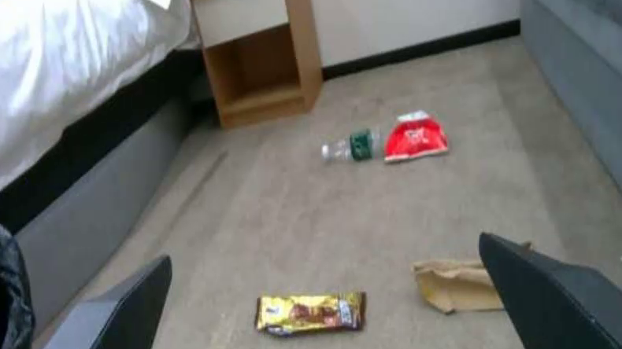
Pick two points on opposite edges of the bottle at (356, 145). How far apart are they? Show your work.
Actual span ≈ 18.2 cm
Opposite edges: (321, 152), (383, 141)
Apparent span = √((383 - 321)² + (152 - 141)²) = 63 px
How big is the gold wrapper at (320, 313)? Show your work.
Actual span ≈ 20.2 cm
Opposite edges: (255, 317), (364, 311)
Apparent span = √((364 - 255)² + (317 - 311)²) = 109 px
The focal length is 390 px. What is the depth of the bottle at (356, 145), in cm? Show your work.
Depth = focal length × actual span / apparent span = 390 × 18.2 / 63 = 112.7 cm
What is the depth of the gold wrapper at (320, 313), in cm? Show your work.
Depth = focal length × actual span / apparent span = 390 × 20.2 / 109 = 72.3 cm
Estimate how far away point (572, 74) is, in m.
0.915
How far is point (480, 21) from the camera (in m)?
1.561
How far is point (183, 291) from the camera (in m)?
0.898
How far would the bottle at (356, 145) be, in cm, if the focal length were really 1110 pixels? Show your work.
Depth = focal length × actual span / apparent span = 1110 × 18.2 / 63 = 320.7 cm
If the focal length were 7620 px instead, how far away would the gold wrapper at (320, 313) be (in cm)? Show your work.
Depth = focal length × actual span / apparent span = 7620 × 20.2 / 109 = 1412.1 cm
